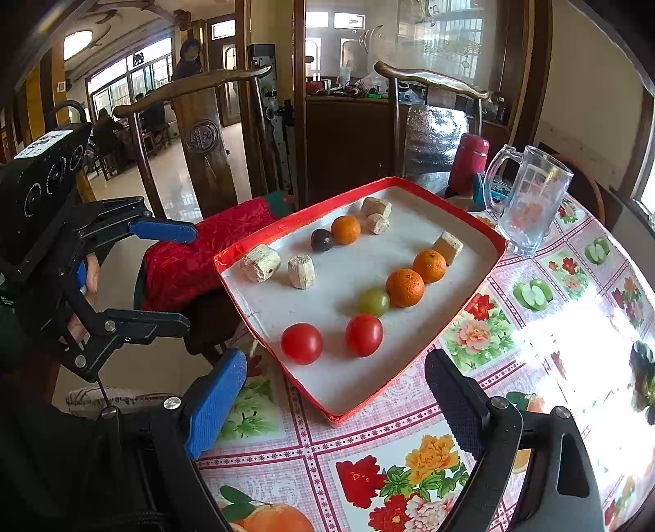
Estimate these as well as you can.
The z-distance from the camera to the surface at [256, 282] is twenty-five centimetres.
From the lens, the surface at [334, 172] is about one hundred eighteen centimetres away.
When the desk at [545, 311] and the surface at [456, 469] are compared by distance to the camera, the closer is the surface at [456, 469].
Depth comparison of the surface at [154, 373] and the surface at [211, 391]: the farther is the surface at [154, 373].
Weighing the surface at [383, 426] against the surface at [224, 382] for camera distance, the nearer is the surface at [224, 382].
